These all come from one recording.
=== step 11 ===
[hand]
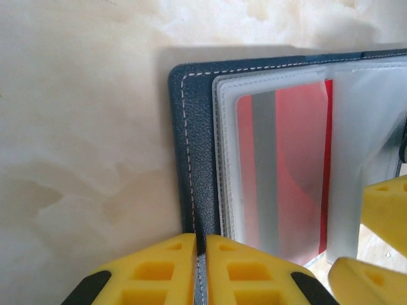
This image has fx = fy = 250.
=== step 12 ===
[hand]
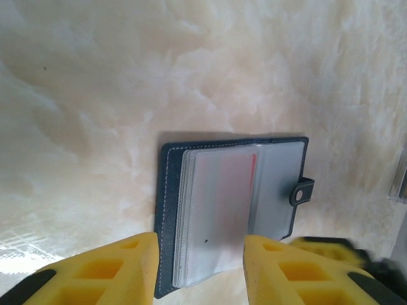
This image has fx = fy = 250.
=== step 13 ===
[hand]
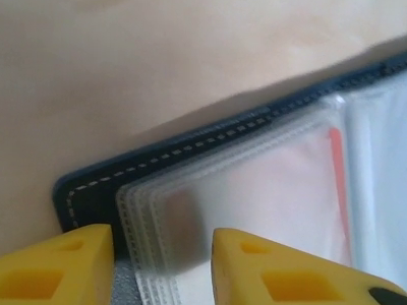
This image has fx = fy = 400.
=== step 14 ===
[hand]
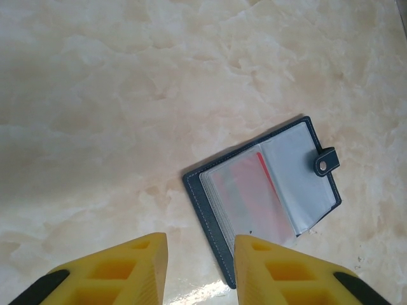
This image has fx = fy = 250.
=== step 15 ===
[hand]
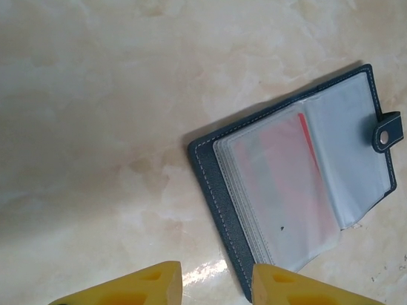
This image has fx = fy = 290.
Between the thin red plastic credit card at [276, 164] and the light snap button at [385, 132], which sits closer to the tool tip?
The thin red plastic credit card
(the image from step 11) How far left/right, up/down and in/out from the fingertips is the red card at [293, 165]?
1.5 inches to the right, 0.8 inches up and 0.9 inches forward
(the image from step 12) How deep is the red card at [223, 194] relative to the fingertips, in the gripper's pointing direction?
Approx. 3.0 inches
